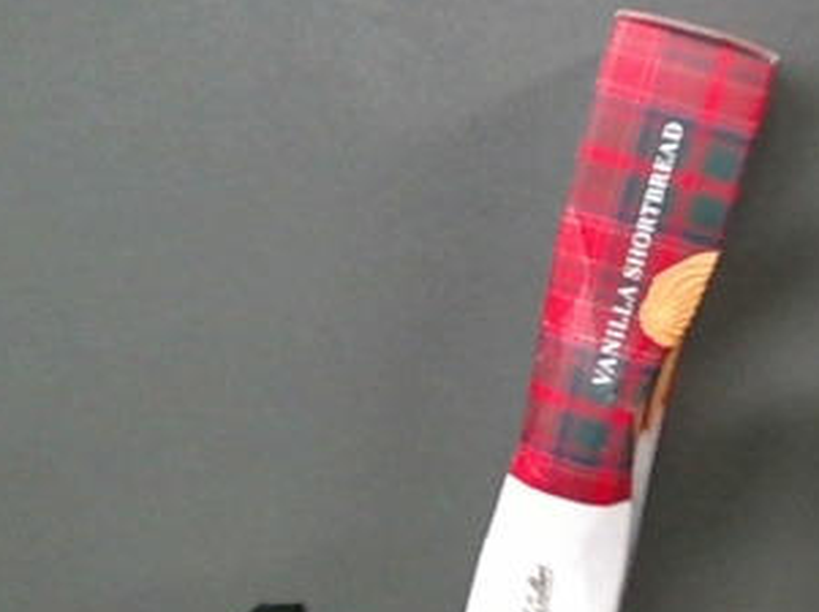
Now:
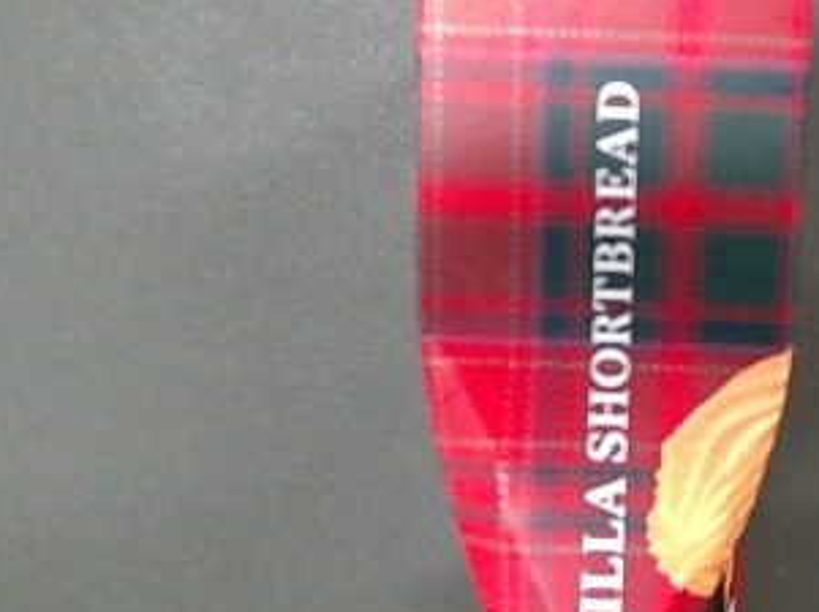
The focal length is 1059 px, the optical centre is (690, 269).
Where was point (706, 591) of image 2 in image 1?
[662, 343]
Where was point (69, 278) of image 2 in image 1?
[306, 192]
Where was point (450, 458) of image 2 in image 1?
[552, 283]
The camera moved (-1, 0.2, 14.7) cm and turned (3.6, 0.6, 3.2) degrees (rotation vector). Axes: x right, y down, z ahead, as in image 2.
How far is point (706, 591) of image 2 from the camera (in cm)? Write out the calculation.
Match in image 1: (662, 343)
Lens distortion: small
With the camera's turn undone = (662, 343) rotated by (-3.6, -0.6, -3.2) degrees = (657, 412)
Disparity in y = 412 - 591 = -179 px
Pixels from centre = 412 - 269 = 143 px
Depth = (focal length · move down - pixels from centre · move ahead) / disparity = (1059 · 0.2 - 143 · 14.7) / (-179) = (211.8 - 2102.1) / (-179) = -1890.3 / (-179) = 10.6 cm
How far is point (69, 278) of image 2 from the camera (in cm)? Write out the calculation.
Match in image 1: (306, 192)
Lens distortion: small
With the camera's turn undone = (306, 192) rotated by (-3.6, -0.6, -3.2) degrees = (292, 280)
Disparity in x = 292 - 69 = 223 px
Pixels from centre = 292 - 690 = -398 px
Depth = (focal length · move right - pixels from centre · move ahead) / disparity = (1059 · (-1) - (-398) · 14.7) / 223 = (-1059 - (-5850.6)) / 223 = 4791.6 / 223 = 21.5 cm
